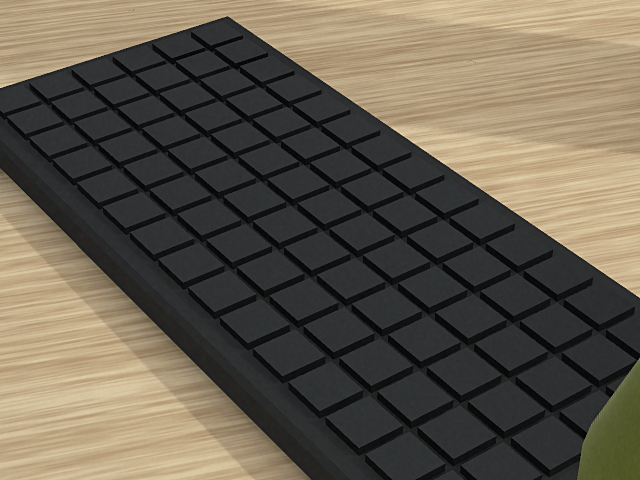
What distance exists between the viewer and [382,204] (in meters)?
0.511

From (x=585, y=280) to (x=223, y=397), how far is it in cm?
12.4

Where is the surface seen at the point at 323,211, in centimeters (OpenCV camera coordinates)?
(0.1, -1.0, 50.4)

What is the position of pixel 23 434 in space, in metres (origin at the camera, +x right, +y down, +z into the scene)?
(-0.090, 0.059, 0.437)

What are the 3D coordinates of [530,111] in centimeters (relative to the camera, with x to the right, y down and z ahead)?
(8.7, -5.3, 59.4)

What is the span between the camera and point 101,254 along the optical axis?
49.6 centimetres

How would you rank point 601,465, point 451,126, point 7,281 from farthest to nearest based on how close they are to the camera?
1. point 451,126
2. point 7,281
3. point 601,465

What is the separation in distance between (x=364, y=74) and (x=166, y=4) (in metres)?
0.112

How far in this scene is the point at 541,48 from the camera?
63.8 cm

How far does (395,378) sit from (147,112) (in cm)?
17.8

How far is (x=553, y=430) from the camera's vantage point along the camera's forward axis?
414 mm

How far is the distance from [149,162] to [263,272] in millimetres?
80

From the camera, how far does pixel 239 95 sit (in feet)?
1.869

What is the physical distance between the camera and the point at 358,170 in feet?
1.725

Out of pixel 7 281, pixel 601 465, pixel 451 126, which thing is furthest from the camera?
pixel 451 126

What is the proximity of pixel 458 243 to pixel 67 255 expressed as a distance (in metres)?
0.138

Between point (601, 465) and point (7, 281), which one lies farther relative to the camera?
point (7, 281)

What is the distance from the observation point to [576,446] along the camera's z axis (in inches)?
16.11

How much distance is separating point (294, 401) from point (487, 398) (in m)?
0.057

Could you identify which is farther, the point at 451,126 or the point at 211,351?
the point at 451,126

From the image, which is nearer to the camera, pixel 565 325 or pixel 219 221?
pixel 565 325

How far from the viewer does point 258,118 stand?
1.822 feet

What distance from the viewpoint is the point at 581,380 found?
17.01 inches
